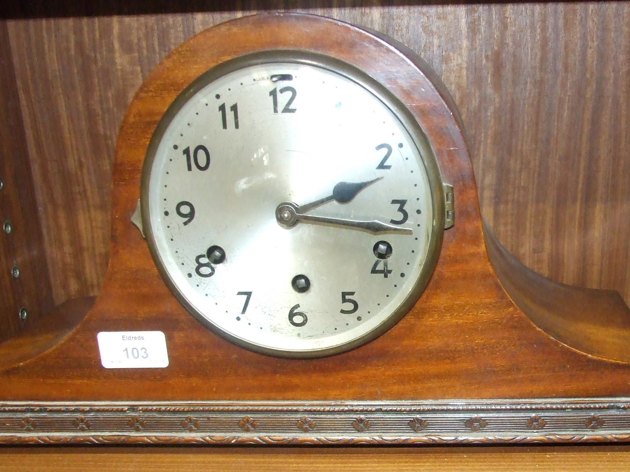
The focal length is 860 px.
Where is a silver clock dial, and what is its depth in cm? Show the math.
Pixel: (291, 204)
Edge pixels: (192, 87), (393, 321)
Apparent span = √((393 - 192)² + (321 - 87)²) = 308 px
Actual span ≈ 16.2 cm
Distance from the camera = focal length × actual span / apparent span = 860 × 16.2 / 308 = 45.2 cm
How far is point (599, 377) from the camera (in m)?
0.472
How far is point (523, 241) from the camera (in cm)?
59.7
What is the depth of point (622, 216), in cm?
59.0
